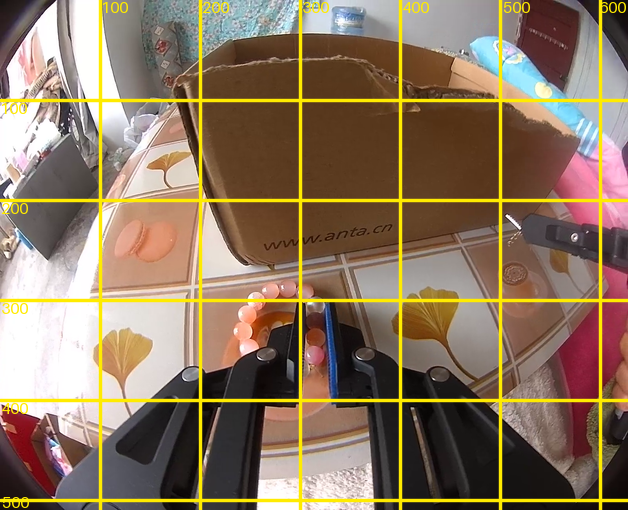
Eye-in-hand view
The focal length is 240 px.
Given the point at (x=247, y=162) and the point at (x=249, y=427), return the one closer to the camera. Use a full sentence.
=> From the camera's viewpoint, the closer of the point at (x=247, y=162) and the point at (x=249, y=427) is the point at (x=249, y=427).
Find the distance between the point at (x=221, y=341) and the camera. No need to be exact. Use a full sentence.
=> The camera sees the point at (x=221, y=341) at a depth of 12 centimetres.
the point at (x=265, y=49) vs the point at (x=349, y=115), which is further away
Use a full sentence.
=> Between the point at (x=265, y=49) and the point at (x=349, y=115), the object deeper in the scene is the point at (x=265, y=49).
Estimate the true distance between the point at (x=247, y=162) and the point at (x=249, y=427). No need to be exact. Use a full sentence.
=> The vector from the point at (x=247, y=162) to the point at (x=249, y=427) has a length of 9 centimetres.
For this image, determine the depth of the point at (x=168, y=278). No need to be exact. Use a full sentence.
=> Looking through the camera, the point at (x=168, y=278) is about 14 centimetres away.
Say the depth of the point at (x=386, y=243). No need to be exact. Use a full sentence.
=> Along the camera's viewing axis, the point at (x=386, y=243) is 15 centimetres out.
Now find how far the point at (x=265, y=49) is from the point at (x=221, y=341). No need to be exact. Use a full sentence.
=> distance from the point at (x=221, y=341) to the point at (x=265, y=49) is roughly 28 centimetres
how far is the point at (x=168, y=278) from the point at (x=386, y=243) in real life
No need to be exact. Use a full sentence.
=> Measured in 3D, the distance from the point at (x=386, y=243) to the point at (x=168, y=278) is 15 centimetres.
